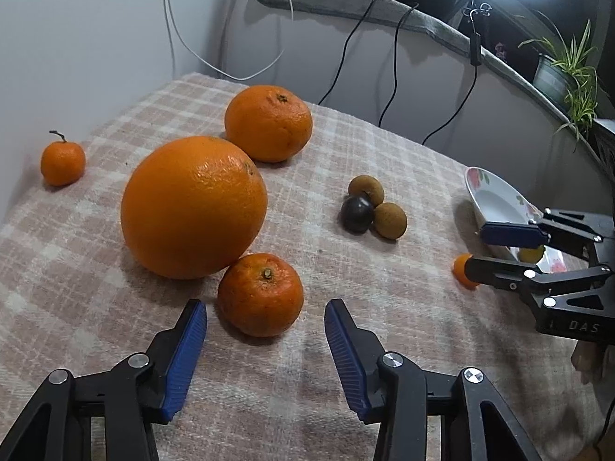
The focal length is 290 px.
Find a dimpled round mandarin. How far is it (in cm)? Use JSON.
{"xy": [260, 293], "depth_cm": 11.5}
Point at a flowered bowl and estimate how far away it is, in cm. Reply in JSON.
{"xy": [496, 202], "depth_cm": 26.2}
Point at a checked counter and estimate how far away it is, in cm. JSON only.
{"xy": [302, 395], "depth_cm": 11.2}
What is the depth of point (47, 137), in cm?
16.7
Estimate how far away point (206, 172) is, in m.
0.10
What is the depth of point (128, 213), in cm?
10.6
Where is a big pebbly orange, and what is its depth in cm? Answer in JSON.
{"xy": [193, 207], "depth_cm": 10.1}
